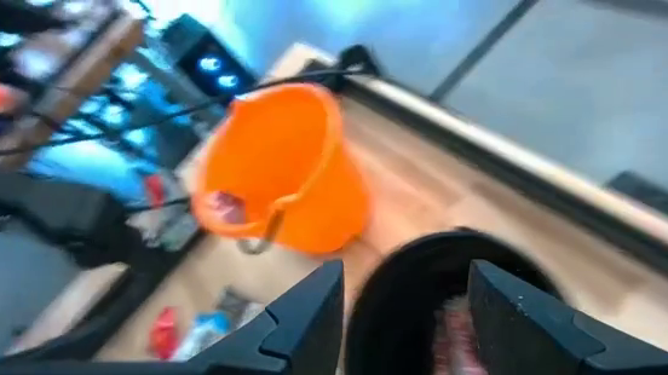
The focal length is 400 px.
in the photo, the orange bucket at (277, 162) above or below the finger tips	above
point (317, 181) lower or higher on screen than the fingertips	higher
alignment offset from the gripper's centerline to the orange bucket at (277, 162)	left: 5.1 inches / down: 1.9 inches
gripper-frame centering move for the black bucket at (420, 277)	right: 0.8 inches / down: 3.6 inches
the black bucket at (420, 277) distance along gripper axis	6.5 inches
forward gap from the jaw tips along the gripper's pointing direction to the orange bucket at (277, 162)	14.1 inches
